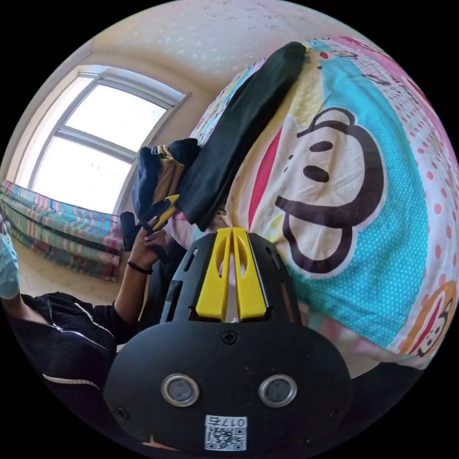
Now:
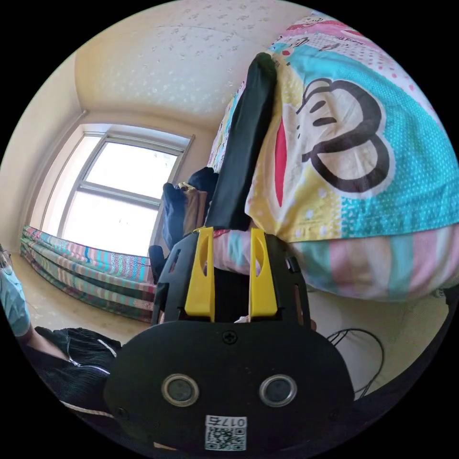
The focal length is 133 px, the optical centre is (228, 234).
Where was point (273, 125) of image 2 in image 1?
[270, 130]
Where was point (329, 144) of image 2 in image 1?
[303, 210]
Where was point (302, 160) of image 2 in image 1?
[276, 203]
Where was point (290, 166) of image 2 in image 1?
[264, 201]
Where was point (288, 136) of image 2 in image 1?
[276, 161]
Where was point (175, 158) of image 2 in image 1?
[164, 110]
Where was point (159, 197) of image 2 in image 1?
[135, 151]
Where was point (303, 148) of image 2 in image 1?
[283, 190]
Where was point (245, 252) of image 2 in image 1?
hidden
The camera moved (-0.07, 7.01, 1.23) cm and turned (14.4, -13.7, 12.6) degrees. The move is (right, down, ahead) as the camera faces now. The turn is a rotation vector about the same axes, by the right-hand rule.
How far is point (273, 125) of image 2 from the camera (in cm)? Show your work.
Same point in image 1: (270, 130)
Lens distortion: too large to triangulate
Depth by eye ≈ 22.0 cm
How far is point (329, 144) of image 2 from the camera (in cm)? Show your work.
Same point in image 1: (303, 210)
Lens distortion: too large to triangulate
Depth by eye ≈ 8.8 cm
